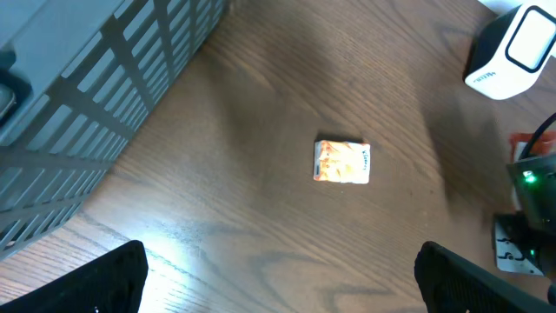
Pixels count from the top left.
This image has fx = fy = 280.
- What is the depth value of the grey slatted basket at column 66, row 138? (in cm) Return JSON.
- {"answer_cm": 17.4}
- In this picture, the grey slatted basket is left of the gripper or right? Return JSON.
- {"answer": "left"}
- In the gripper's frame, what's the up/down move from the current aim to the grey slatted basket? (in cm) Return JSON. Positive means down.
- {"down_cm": -0.6}
